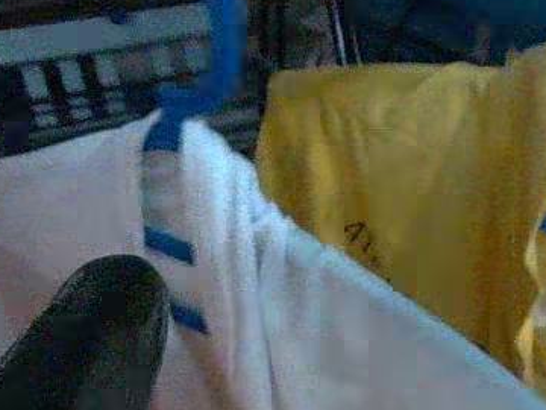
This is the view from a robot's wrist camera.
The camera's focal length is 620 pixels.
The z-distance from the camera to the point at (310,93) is 42.6 centimeters.
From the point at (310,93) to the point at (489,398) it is 26.3 centimeters.
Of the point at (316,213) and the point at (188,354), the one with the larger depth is the point at (316,213).
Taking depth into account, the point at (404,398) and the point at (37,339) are 18.2 centimeters apart.
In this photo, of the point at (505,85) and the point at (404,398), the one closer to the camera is the point at (404,398).
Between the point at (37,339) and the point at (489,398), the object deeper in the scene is the point at (489,398).
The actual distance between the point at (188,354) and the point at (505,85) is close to 21.8 centimeters.
